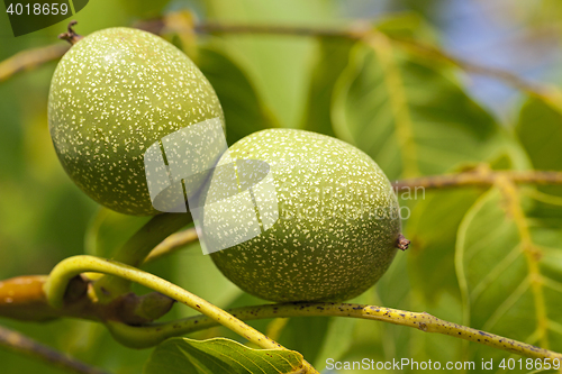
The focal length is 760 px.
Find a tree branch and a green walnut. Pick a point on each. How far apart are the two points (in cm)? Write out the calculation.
Tree branch: at (139, 252), depth ≈ 18.9 cm
Green walnut: at (316, 221), depth ≈ 17.3 cm
Gap in the image plane ≈ 4.4 cm
Depth gap = 18.9 − 17.3 = 1.6 cm
Total distance = √(gap in the image plane² + depth gap²) = √(4.4² + 1.6²) = 4.7 cm
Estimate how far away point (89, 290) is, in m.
0.19
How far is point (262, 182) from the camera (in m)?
0.18
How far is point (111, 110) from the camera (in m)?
0.17
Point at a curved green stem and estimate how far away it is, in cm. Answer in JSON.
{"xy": [153, 284], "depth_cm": 17.2}
